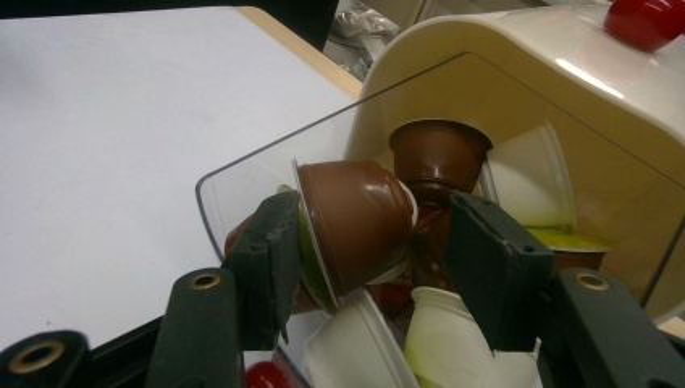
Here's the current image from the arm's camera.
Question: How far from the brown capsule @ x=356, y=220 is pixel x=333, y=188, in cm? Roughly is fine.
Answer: About 1 cm, straight-line.

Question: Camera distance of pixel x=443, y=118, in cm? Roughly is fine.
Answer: Around 16 cm.

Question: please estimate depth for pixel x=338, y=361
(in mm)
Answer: Estimated at 107 mm.

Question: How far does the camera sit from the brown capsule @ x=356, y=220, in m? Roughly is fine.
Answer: The depth is 0.09 m.

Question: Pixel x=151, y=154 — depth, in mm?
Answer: 303 mm from the camera.

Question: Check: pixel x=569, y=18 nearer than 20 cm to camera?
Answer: Yes.

